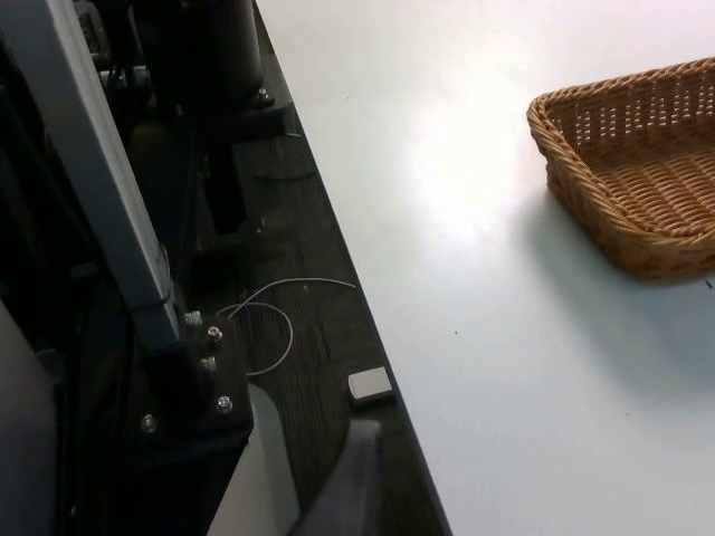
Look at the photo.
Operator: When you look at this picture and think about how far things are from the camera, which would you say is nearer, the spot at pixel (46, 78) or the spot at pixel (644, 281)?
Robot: the spot at pixel (46, 78)
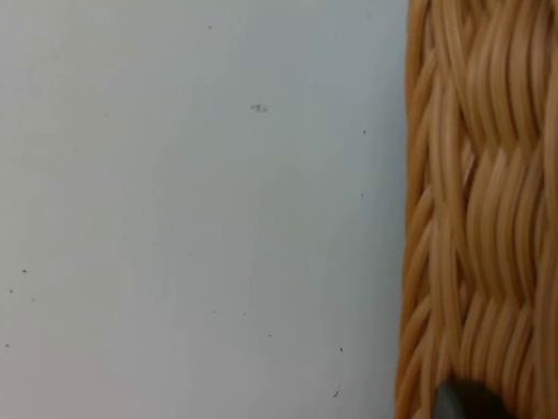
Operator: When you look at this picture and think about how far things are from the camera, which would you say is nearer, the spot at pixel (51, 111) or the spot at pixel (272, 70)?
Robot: the spot at pixel (51, 111)
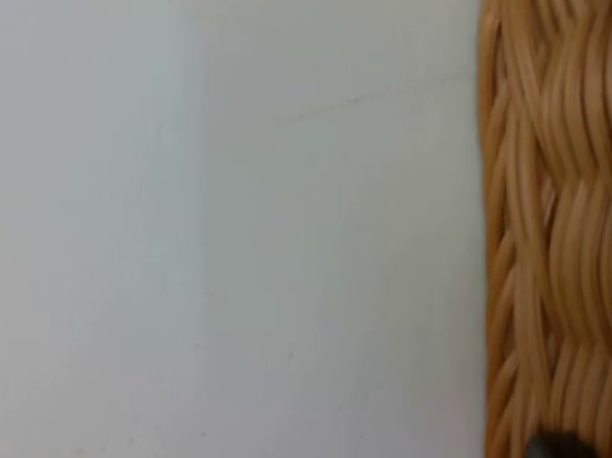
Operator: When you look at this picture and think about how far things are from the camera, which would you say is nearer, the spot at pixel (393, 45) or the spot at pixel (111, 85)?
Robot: the spot at pixel (111, 85)
